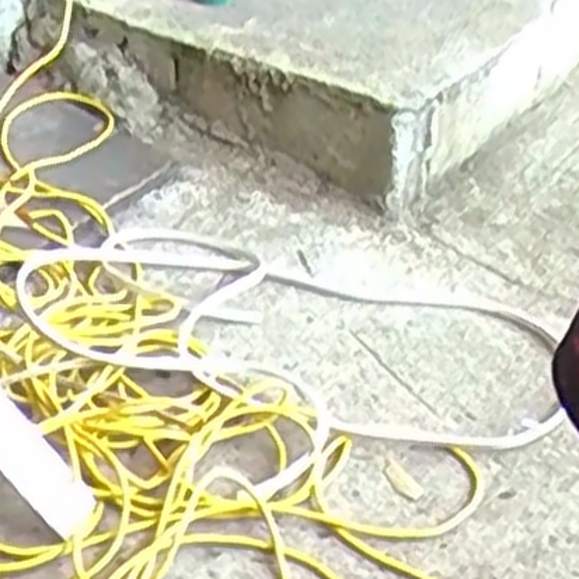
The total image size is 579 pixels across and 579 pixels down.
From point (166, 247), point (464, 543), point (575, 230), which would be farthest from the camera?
point (575, 230)

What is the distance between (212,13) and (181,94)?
13.7 cm

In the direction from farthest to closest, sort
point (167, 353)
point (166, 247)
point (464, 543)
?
point (166, 247)
point (167, 353)
point (464, 543)

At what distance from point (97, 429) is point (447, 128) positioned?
0.765 metres

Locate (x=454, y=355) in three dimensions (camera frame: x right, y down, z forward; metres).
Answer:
(0.197, 0.079, 1.207)

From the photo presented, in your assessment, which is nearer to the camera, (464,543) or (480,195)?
(464,543)

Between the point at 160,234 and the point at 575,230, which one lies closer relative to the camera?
the point at 160,234

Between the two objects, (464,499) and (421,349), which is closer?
(464,499)

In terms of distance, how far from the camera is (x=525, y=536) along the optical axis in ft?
3.261

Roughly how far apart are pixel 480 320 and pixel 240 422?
0.374 metres

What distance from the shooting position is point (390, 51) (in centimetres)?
153.8

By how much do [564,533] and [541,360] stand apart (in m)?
0.268

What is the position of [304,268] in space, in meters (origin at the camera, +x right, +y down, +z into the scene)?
(0.020, -0.027, 1.326)

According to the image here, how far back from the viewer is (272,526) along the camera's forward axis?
94.8 centimetres

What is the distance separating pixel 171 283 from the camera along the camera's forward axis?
4.147ft

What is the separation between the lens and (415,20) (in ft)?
5.367

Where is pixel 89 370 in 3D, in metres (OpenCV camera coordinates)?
(-0.209, 0.085, 1.059)

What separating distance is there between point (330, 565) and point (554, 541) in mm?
228

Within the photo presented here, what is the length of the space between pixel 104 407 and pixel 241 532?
20.5 centimetres

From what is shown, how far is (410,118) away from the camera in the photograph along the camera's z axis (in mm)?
1372

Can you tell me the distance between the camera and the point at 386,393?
3.744 ft

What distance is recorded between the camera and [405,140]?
4.568 feet

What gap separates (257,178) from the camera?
1.463 metres
